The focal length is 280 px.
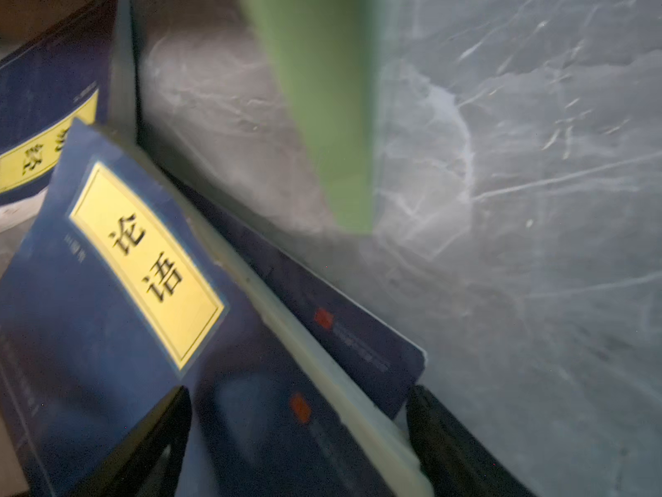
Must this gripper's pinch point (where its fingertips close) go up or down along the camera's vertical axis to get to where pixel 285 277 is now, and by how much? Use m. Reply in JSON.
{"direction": "up", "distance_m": 0.036}

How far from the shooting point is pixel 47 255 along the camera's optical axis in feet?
0.415

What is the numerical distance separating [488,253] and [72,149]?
0.647 feet

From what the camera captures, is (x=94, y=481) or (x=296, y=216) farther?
(x=296, y=216)

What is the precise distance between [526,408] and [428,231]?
6.5 centimetres

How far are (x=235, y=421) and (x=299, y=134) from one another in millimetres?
119

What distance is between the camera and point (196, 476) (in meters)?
0.095

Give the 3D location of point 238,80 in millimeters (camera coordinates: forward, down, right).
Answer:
(150, -88, -52)

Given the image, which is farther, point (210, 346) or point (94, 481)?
point (210, 346)

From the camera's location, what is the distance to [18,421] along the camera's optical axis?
0.119 metres

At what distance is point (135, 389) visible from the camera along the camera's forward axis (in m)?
0.108

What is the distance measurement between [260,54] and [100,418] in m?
0.185

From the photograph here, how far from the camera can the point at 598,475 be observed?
10.1 cm

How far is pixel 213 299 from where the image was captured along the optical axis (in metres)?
0.103

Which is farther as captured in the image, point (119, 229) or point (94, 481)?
point (119, 229)

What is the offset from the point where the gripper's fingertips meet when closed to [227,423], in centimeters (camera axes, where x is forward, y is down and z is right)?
(0.1, 1.0, -2.4)

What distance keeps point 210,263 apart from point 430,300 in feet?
0.288

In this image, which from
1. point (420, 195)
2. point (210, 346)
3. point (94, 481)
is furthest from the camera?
point (420, 195)

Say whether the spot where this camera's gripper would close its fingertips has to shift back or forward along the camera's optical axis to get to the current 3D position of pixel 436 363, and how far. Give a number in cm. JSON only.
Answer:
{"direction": "forward", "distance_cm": 1.8}

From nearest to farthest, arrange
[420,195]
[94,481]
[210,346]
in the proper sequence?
[94,481] → [210,346] → [420,195]

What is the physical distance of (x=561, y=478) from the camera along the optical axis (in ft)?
0.334

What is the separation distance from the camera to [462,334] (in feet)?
0.370

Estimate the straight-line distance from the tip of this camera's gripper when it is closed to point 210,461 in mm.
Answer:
37

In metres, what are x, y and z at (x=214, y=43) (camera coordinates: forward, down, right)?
(0.157, -0.115, -0.070)

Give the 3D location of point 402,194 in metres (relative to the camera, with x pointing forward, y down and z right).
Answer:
(0.125, -0.022, 0.030)

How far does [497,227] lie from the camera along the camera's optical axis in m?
0.117

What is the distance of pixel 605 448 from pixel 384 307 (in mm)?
76
